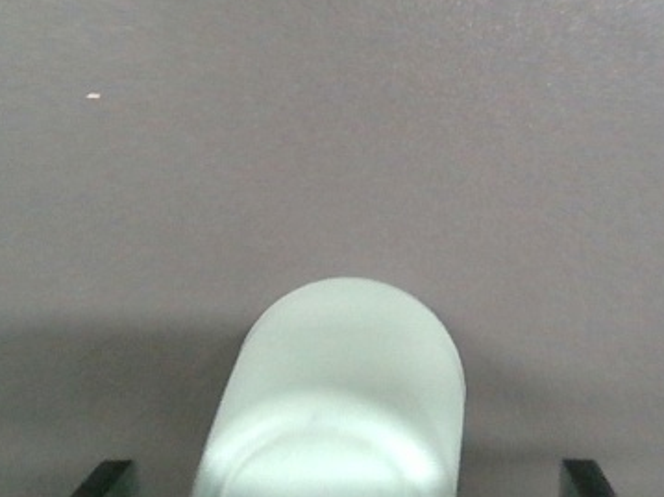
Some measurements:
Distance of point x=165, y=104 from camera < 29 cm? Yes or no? Yes
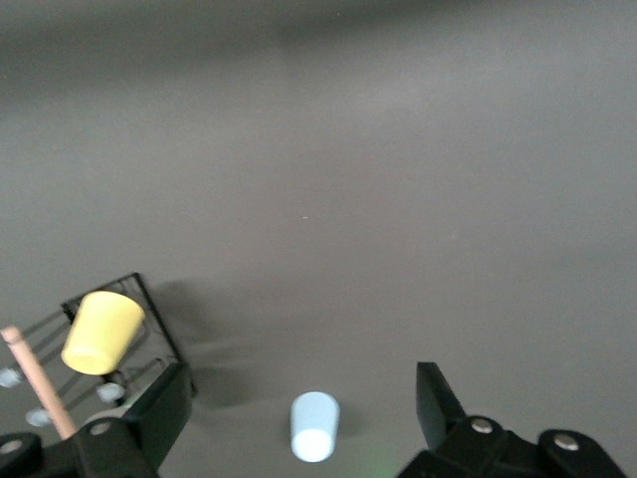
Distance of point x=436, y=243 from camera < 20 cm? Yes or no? No
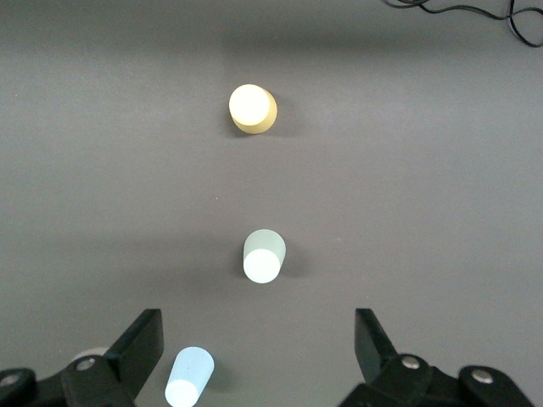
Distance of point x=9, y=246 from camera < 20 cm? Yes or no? No
